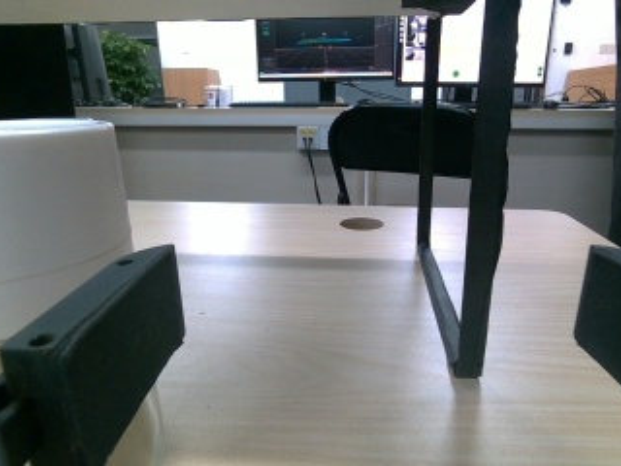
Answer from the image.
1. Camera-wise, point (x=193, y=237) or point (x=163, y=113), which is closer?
Pretty sure it's point (x=193, y=237).
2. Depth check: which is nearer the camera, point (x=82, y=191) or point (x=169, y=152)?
point (x=82, y=191)
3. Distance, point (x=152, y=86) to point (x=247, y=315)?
Estimated: 4.48 m.
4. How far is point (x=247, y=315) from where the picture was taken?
0.30 m, roughly.
